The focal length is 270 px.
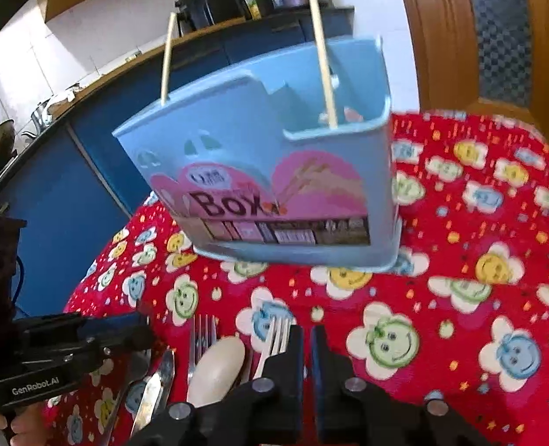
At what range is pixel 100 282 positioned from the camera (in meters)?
0.271

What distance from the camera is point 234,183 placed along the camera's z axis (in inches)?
6.03

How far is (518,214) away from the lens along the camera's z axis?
153 millimetres

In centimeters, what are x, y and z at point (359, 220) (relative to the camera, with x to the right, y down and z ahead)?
(4.8, -0.2, 14.8)

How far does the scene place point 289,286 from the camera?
172mm

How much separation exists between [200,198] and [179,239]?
0.427ft

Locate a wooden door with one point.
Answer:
[501,36]

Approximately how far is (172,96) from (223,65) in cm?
61.3

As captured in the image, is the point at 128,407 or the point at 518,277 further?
the point at 128,407

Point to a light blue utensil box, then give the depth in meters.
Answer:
(277, 171), 0.140 meters

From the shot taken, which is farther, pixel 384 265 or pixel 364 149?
pixel 384 265

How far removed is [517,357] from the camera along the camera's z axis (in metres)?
0.081

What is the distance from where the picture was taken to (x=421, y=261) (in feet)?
0.535

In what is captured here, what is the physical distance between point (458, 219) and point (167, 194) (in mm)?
230

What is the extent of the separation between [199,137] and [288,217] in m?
0.071

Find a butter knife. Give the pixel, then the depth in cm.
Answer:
(155, 395), 14.7 cm

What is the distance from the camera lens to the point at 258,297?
17.4cm

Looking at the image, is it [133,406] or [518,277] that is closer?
[518,277]

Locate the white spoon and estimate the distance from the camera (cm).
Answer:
(218, 368), 13.9 cm

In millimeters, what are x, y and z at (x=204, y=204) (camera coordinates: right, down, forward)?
(-49, -14, 182)

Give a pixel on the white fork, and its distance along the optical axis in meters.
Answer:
(276, 333), 0.154 meters

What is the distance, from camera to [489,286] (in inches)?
4.47
